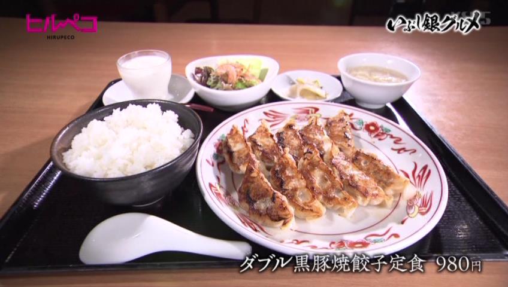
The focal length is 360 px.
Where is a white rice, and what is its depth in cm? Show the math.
Location: (127, 143)
Edges: (63, 158), (189, 130)
Size in pixels = sqrt((189 - 63)^2 + (158 - 130)^2) = 129 px
True size ≈ 12.5 cm
Distance = focal length * true size / size in pixels = 360 * 12.5 / 129 = 34.9 cm
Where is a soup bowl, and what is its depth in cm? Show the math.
Location: (376, 88)
Edges: (341, 78), (417, 79)
Size in pixels = sqrt((417 - 341)^2 + (79 - 78)^2) = 76 px
True size ≈ 10.7 cm
Distance = focal length * true size / size in pixels = 360 * 10.7 / 76 = 50.7 cm
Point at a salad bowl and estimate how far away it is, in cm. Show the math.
Location: (234, 95)
Edges: (191, 84), (274, 78)
Size in pixels = sqrt((274 - 191)^2 + (84 - 78)^2) = 83 px
True size ≈ 11.2 cm
Distance = focal length * true size / size in pixels = 360 * 11.2 / 83 = 48.6 cm
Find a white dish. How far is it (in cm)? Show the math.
Location: (332, 226)
Edges: (196, 169), (447, 198)
Size in pixels = sqrt((447 - 196)^2 + (198 - 169)^2) = 253 px
True size ≈ 24.9 cm
Distance = focal length * true size / size in pixels = 360 * 24.9 / 253 = 35.4 cm
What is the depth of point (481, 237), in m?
0.333
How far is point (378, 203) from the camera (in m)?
0.363
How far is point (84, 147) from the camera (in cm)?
33.9
